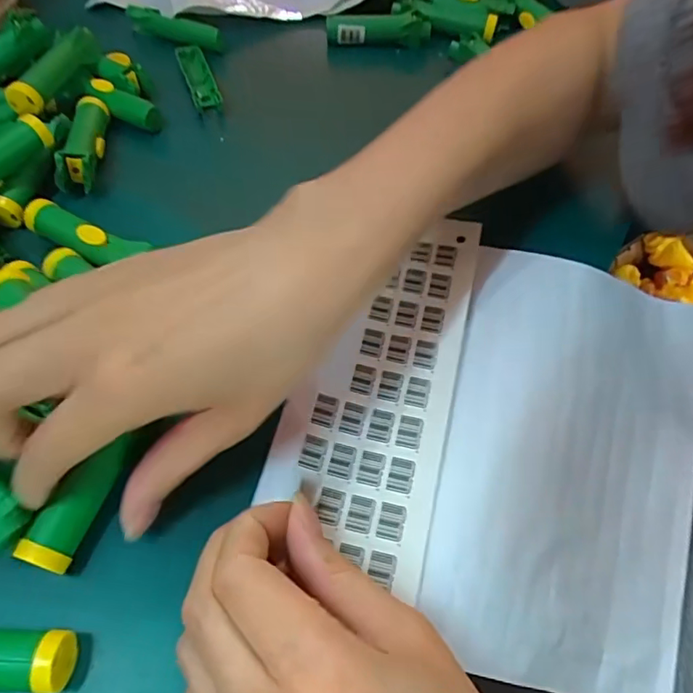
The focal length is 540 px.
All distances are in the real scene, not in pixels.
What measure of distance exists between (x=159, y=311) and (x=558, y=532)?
0.197m

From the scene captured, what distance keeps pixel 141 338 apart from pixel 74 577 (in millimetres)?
114

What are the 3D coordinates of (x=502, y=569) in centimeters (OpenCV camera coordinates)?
(6.5, 9.3, 22.7)

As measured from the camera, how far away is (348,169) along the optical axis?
0.717 ft

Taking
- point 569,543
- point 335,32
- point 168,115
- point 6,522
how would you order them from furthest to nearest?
point 335,32, point 168,115, point 569,543, point 6,522

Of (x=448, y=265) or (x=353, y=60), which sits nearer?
(x=448, y=265)

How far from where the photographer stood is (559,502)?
0.829ft

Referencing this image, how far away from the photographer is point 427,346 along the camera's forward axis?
26.4 cm

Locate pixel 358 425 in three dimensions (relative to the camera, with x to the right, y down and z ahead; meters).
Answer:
(0.005, 0.035, 0.245)

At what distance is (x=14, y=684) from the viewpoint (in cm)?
18.3

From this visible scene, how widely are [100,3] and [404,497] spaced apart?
1.523 feet

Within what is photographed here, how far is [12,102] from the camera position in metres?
0.325

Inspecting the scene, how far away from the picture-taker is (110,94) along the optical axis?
1.170 feet

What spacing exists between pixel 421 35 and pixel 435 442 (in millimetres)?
328

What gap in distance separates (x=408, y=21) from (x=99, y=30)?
250 mm

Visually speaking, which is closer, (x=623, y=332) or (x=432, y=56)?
(x=623, y=332)

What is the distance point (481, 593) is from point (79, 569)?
0.161 meters

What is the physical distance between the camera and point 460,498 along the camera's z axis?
0.230m

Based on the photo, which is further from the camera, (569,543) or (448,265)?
(448,265)

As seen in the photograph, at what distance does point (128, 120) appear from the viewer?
359 mm

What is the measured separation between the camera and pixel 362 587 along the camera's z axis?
189 mm

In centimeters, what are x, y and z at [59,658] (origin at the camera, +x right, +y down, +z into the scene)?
(-9.9, 10.7, 18.7)

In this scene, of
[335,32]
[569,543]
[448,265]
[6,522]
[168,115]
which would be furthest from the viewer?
[335,32]
